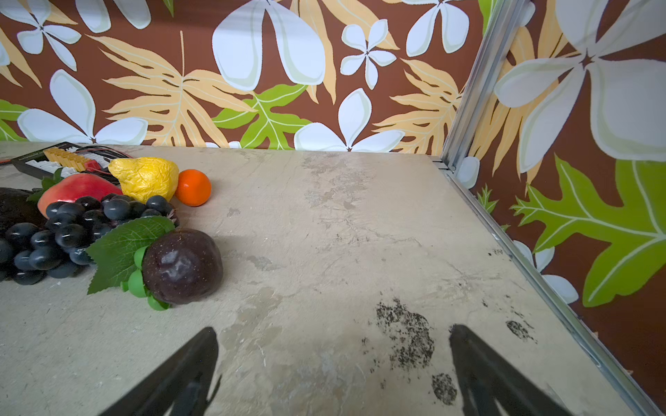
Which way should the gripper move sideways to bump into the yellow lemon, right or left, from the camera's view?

left

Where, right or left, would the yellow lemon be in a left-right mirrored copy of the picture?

right

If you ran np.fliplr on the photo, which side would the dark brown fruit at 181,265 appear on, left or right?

right

